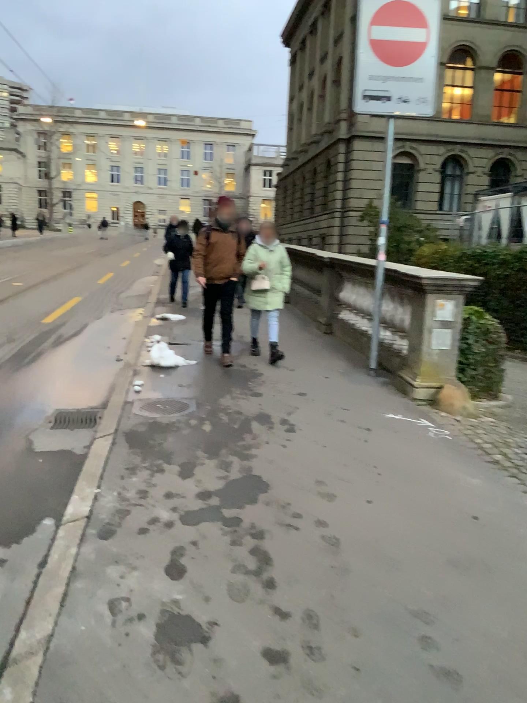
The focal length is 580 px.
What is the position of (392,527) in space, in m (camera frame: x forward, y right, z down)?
(2.89, 0.64, 0.91)

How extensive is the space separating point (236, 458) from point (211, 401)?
114cm

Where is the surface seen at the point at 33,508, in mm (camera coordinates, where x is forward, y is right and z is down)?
(3150, -1237, 885)

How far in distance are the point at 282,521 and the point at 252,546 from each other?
27 centimetres

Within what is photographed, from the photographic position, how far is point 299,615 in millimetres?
2230

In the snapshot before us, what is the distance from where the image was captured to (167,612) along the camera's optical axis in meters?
2.22

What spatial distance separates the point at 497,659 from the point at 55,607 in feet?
5.36

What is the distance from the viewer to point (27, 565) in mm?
2604

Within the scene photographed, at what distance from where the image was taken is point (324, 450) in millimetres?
3822

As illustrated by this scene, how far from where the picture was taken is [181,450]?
148 inches

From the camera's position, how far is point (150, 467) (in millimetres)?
3510

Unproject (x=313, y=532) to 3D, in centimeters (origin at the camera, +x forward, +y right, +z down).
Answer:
(281, 24, 91)

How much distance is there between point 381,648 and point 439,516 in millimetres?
1082

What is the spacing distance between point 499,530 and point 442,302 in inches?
97.5

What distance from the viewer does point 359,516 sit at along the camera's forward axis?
2.98 meters

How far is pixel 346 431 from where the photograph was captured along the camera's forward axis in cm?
418

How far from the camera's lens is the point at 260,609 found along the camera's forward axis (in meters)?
2.25
